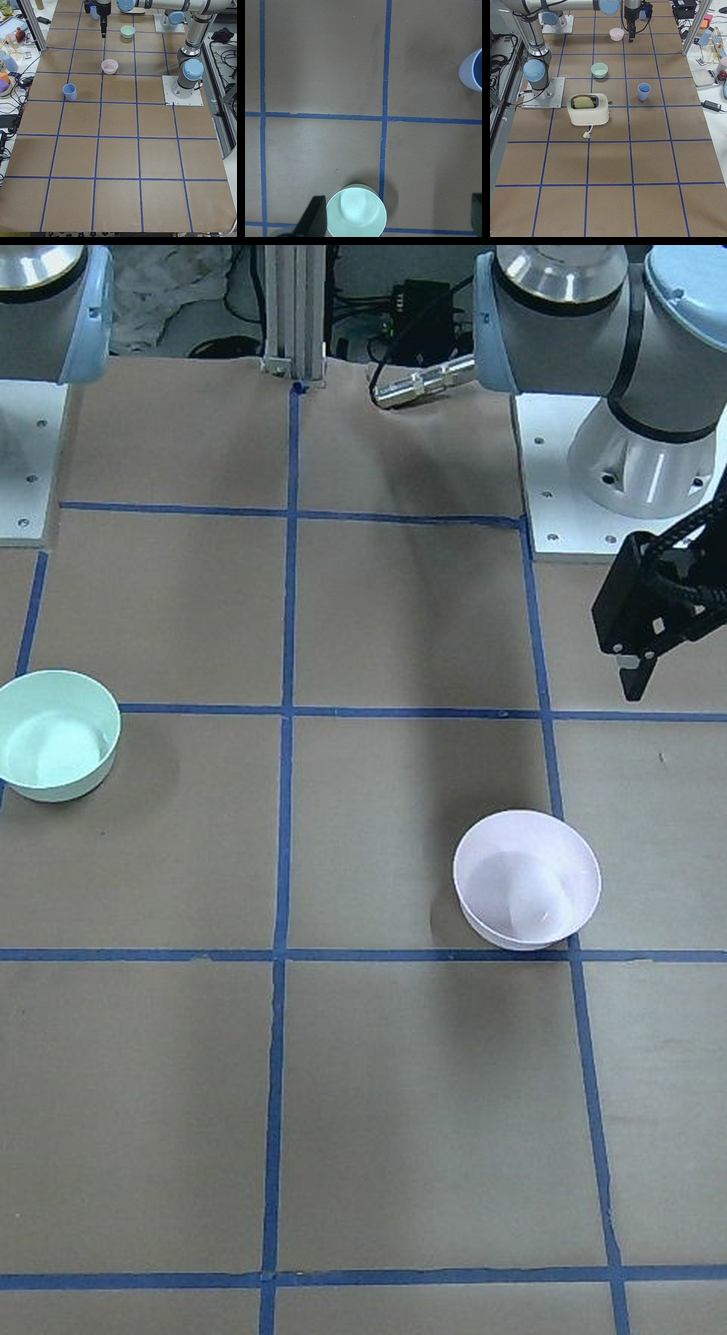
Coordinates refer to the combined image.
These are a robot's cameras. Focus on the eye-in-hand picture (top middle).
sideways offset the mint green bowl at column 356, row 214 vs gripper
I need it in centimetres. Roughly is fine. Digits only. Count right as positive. -6
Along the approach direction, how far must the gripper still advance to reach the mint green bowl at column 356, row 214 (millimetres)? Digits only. 323
